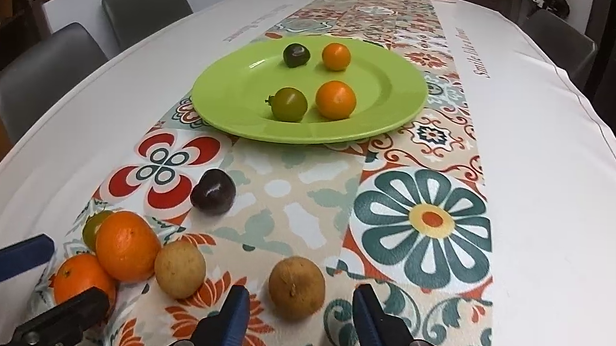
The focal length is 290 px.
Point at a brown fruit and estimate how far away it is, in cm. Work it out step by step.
Position in the image: (295, 284)
Edge pixels: (283, 259), (310, 314)
Span in pixels = √((310 − 283)² + (314 − 259)²) = 61 px
Physical span ≈ 2.7 cm
Depth = focal length × physical span ÷ span in pixels = 290 × 2.7 ÷ 61 = 12.8 cm
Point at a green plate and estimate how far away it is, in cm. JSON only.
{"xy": [229, 95], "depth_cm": 25.1}
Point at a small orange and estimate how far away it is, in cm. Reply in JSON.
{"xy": [126, 241], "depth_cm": 12.8}
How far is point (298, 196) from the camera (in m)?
0.18
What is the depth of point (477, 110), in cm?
24.6
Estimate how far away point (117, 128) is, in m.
0.26
